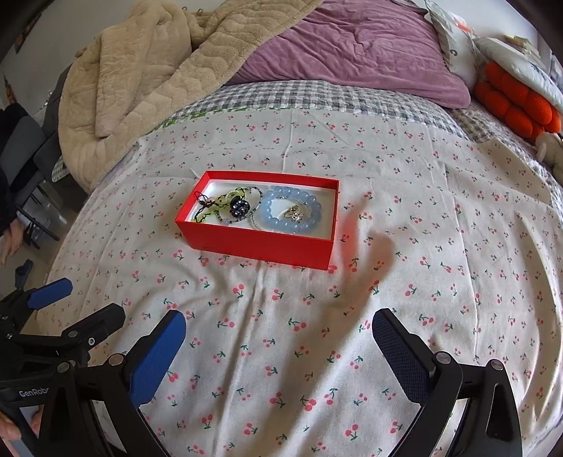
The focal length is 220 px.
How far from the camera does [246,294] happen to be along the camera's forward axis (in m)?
0.237

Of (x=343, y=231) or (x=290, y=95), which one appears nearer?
(x=343, y=231)

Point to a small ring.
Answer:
(296,214)

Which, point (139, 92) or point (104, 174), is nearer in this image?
point (104, 174)

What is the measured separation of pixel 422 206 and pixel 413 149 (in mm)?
147

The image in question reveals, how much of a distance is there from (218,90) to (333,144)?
1.389ft

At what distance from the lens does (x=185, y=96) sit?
20.03 inches

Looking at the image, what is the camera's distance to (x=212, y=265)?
0.856 feet

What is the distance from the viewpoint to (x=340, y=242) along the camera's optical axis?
0.886 ft

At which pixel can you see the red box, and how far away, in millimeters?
[257, 242], 232 millimeters

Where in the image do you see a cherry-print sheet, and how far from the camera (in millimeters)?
(424,246), 230 millimeters

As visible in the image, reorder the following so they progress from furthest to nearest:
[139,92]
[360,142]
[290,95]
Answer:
[139,92], [290,95], [360,142]

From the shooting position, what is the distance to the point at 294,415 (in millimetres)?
143

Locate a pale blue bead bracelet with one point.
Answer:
[275, 219]

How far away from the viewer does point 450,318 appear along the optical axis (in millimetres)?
182

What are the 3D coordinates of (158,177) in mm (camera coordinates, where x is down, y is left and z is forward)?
(-102, 235, 379)

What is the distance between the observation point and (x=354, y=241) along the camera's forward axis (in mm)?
261

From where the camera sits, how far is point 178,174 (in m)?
0.371

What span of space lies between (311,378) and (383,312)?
0.390ft

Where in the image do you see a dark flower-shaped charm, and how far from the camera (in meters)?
[239,207], 0.252 meters

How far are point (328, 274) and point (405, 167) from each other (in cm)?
22.9

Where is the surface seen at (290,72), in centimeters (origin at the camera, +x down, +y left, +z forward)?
(-45.1, -2.6, 53.1)
